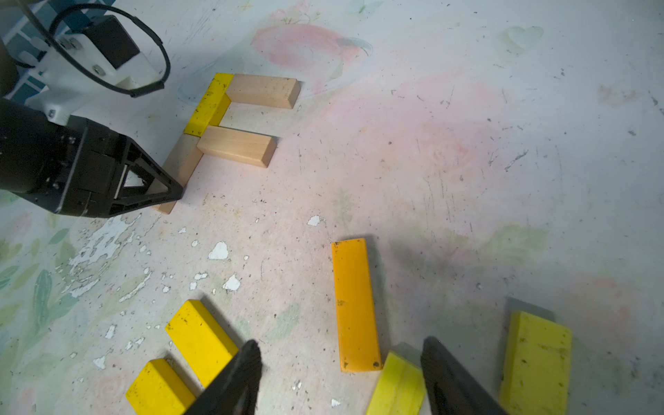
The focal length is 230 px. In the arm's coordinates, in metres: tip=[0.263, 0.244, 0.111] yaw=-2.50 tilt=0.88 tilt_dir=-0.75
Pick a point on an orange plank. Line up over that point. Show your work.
Orange plank: at (356, 305)
Spot straight below the gripper: (360, 335)
Offset right in the image ≈ -0.003 m
Offset up in the image ≈ 0.018 m
Image right, in the arm's axes = (cos(yaw), sin(yaw)) = (cos(-2.50), sin(-2.50)) = (-0.801, -0.598)
Image up, in the arm's axes = (-sin(yaw), cos(yaw)) = (0.598, -0.801)
Move = offset right × image right + offset up × image up = -0.003 × (-0.801, -0.598) + 0.018 × (0.598, -0.801) = (0.013, -0.013) m
Target = tip + move = (0.263, 0.244) + (0.013, -0.013) = (0.276, 0.231) m
Length of the move = √(0.013² + (-0.013)²) = 0.018 m
Lined up already (within 0.02 m)? 0.018 < 0.02, so yes
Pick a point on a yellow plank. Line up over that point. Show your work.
Yellow plank: at (210, 103)
Spot straight below the gripper: (360, 335)
Offset right in the image ≈ -0.179 m
Offset up in the image ≈ 0.240 m
Image right, in the arm's axes = (cos(yaw), sin(yaw)) = (cos(-2.50), sin(-2.50)) = (-0.801, -0.598)
Image up, in the arm's axes = (-sin(yaw), cos(yaw)) = (0.598, -0.801)
Move = offset right × image right + offset up × image up = -0.179 × (-0.801, -0.598) + 0.240 × (0.598, -0.801) = (0.287, -0.085) m
Target = tip + move = (0.263, 0.244) + (0.287, -0.085) = (0.550, 0.159) m
Length of the move = √(0.287² + (-0.085)²) = 0.299 m
Lined up already (within 0.02 m)? 0.299 ≥ 0.02, so no
